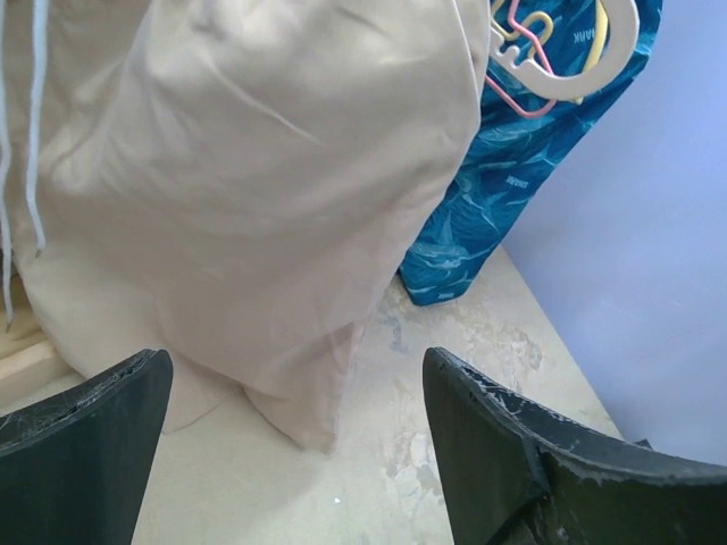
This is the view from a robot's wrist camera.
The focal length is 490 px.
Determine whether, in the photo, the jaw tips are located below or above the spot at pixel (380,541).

Above

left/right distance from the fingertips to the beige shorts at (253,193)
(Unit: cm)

Left by 2.5 centimetres

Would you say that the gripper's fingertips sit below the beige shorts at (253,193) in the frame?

Yes

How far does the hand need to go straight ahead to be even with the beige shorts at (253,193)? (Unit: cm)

About 11.3 centimetres

